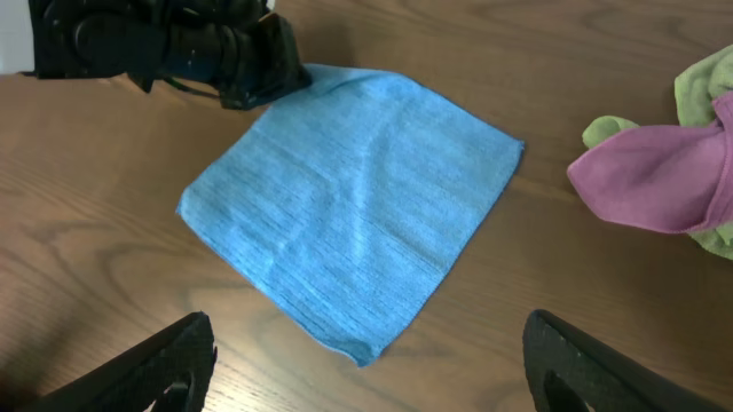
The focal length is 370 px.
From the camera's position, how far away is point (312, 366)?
0.364 m

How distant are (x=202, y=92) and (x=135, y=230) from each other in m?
0.195

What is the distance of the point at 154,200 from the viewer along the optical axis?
0.448m

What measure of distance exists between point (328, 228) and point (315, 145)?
0.105 m

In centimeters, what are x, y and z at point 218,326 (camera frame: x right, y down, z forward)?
(-15.2, 12.8, 38.8)

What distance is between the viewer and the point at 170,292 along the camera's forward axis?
1.334 ft

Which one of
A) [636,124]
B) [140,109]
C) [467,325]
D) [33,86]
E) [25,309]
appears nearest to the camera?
[467,325]

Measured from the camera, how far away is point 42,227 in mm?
453

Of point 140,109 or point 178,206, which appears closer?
point 178,206

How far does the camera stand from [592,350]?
7.1 cm

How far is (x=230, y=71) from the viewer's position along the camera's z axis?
33.1 centimetres

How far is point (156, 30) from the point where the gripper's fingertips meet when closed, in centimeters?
26.9

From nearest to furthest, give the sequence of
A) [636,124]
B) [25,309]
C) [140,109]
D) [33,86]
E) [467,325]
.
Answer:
1. [467,325]
2. [636,124]
3. [25,309]
4. [140,109]
5. [33,86]

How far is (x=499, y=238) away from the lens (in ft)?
1.262

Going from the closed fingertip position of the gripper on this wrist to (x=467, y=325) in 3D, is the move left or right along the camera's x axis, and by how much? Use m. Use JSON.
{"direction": "right", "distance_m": 0.102}

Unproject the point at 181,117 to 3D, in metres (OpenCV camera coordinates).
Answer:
(-0.239, -0.115, 0.486)

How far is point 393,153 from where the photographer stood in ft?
1.411

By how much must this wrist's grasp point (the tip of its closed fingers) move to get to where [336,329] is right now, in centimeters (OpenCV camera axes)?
(-2.7, 9.0, 27.6)

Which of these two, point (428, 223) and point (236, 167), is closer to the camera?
point (428, 223)

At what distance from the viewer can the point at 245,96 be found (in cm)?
37.6

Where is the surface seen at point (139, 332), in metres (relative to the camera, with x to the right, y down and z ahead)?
(-0.240, 0.137, 0.395)

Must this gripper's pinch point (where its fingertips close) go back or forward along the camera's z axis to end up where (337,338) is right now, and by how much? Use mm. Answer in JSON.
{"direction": "forward", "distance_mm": 272}

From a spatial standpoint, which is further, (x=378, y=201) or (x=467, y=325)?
(x=378, y=201)

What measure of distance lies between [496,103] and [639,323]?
26.9cm

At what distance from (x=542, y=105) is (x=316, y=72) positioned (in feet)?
0.915

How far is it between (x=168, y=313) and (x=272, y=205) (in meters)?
0.159

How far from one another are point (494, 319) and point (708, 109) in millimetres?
315
